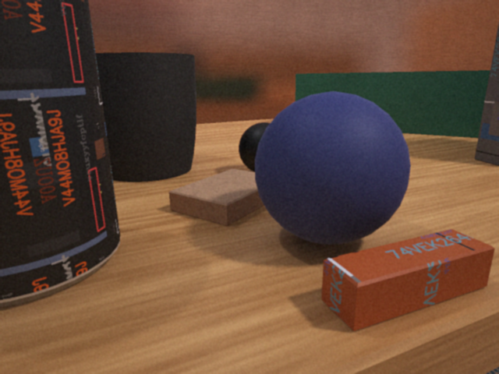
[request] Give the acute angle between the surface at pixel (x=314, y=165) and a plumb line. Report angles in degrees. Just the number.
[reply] 13
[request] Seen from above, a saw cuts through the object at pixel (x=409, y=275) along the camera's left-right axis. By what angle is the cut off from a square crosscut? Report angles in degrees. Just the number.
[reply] 68
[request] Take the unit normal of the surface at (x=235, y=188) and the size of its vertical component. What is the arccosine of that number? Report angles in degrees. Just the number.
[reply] 0
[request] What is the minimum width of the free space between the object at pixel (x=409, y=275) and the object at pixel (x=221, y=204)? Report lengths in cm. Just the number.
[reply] 7.3
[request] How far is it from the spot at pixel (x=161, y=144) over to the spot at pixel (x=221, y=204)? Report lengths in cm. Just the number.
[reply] 9.7
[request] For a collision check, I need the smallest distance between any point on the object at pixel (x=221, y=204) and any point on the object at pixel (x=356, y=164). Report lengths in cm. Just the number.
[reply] 1.8
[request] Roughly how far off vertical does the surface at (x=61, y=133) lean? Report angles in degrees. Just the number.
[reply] 0
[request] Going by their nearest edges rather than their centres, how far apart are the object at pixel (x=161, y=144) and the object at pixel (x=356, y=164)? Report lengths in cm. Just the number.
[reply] 10.3
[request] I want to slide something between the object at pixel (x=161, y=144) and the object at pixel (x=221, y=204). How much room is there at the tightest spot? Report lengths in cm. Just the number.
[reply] 4.7
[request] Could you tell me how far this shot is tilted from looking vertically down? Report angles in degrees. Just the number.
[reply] 73
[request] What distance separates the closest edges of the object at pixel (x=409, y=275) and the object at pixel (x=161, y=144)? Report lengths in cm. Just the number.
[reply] 17.2
